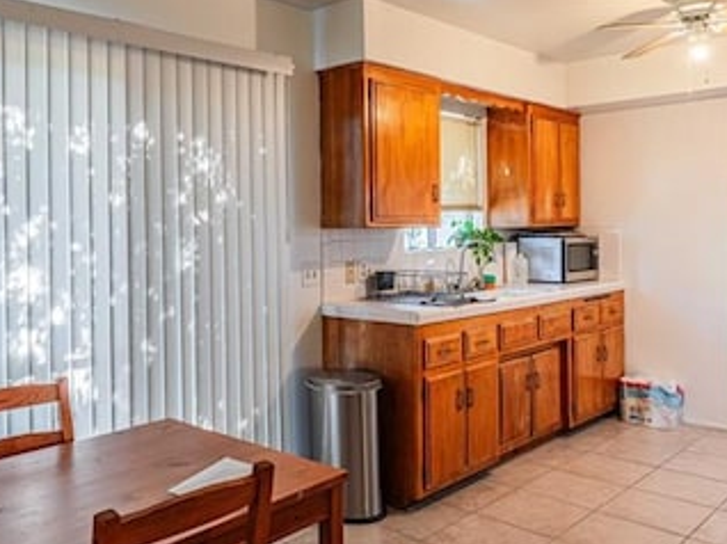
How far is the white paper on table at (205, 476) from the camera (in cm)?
176.6
